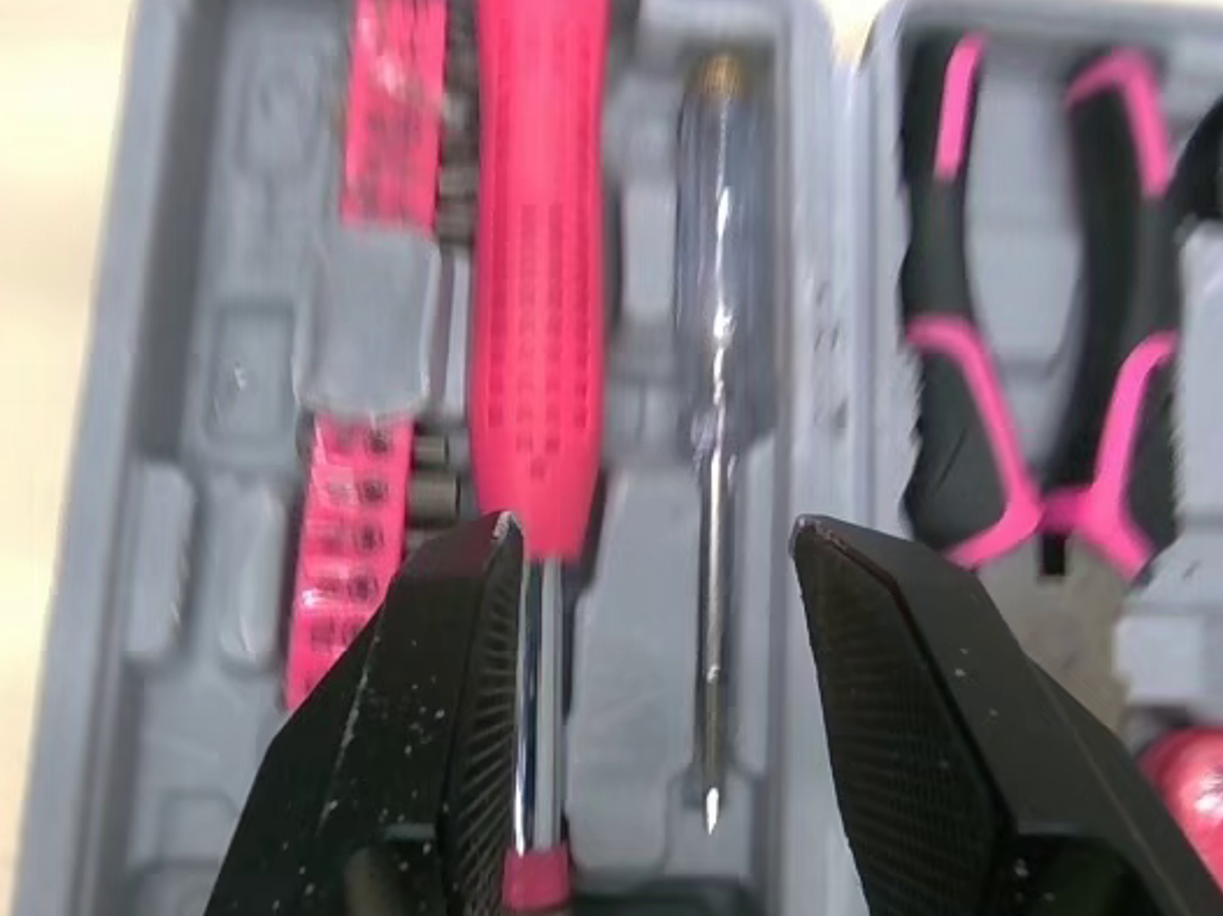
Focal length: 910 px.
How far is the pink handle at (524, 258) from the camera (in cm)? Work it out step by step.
Physical span ~ 2.1 cm
Opposite edges: (477, 257), (600, 261)
Span in the image = sqrt((600 - 477)**2 + (261 - 257)**2) = 123 px
Distance = focal length * physical span / span in the image = 910 * 2.1 / 123 = 15.5 cm
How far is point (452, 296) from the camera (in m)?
0.151
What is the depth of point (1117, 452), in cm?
15.5
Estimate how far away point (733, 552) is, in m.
0.151
